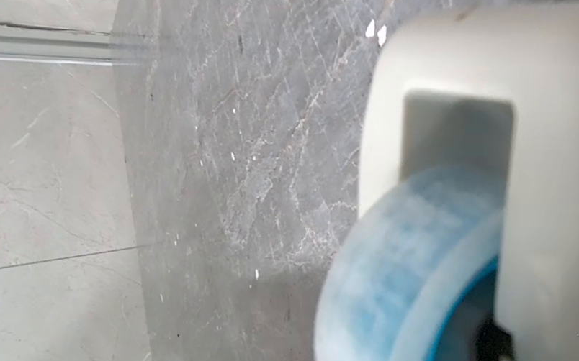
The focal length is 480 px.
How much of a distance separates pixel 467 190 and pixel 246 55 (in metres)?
0.226

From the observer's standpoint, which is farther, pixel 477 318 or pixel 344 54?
pixel 344 54

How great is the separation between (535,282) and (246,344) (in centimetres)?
29.3

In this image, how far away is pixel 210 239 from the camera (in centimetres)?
38.3

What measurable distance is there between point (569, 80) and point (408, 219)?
0.027 m

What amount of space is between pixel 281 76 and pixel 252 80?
0.125 ft

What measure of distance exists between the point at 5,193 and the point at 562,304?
82.5 centimetres

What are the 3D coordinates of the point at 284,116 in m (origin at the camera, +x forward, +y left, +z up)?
(0.239, 0.000, 0.028)

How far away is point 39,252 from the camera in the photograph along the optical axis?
77.9cm

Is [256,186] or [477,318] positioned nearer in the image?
[477,318]

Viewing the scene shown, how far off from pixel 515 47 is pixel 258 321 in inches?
10.52

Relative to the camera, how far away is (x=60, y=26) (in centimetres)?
78.6

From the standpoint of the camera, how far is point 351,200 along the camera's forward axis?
189 millimetres

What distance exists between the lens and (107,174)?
82.1 centimetres

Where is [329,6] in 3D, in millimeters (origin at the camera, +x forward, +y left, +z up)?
(191, -17, 63)

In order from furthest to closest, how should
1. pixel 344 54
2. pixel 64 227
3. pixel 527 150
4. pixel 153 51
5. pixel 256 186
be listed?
pixel 64 227 > pixel 153 51 > pixel 256 186 > pixel 344 54 > pixel 527 150

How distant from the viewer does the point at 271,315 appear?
0.919ft

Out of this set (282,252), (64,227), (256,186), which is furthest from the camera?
(64,227)

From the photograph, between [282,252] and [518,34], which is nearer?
[518,34]

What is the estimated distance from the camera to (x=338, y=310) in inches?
2.68

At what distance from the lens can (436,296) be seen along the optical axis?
2.27 inches

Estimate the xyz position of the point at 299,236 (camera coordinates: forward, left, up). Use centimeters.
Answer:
(23.7, -0.7, -2.5)

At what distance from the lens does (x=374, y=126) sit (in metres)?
0.083
